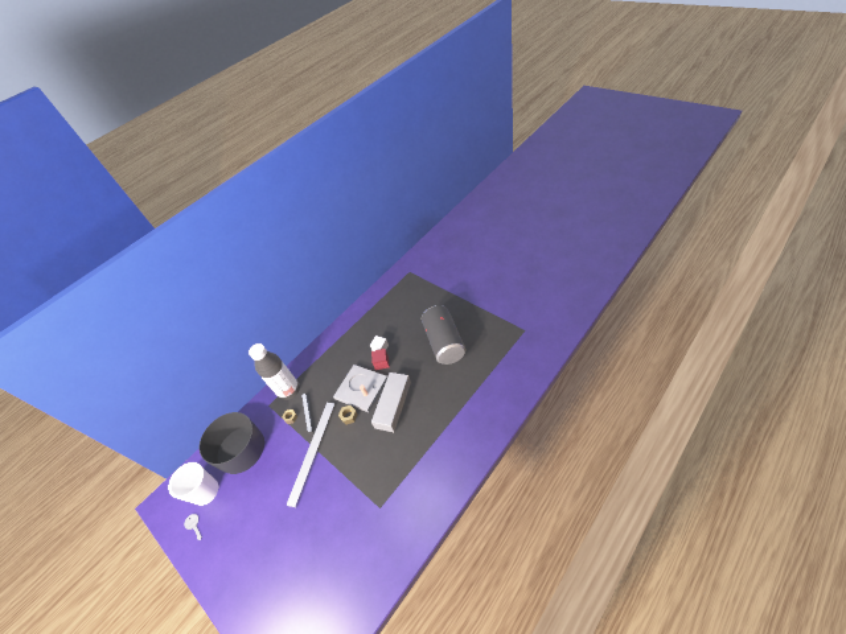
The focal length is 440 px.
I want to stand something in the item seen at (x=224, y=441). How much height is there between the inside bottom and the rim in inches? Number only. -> 2.4
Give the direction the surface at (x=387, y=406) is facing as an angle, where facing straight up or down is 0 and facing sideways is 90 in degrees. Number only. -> 0
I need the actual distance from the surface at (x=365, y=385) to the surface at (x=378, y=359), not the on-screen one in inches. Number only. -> 2.4
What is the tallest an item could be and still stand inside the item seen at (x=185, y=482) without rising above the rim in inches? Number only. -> 2.5
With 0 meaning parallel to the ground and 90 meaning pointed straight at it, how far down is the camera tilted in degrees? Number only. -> 50
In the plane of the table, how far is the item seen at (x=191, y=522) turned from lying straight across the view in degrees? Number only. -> 32
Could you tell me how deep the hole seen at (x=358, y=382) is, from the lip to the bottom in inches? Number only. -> 0.2
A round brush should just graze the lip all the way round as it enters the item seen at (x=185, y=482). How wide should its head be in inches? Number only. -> 2.2
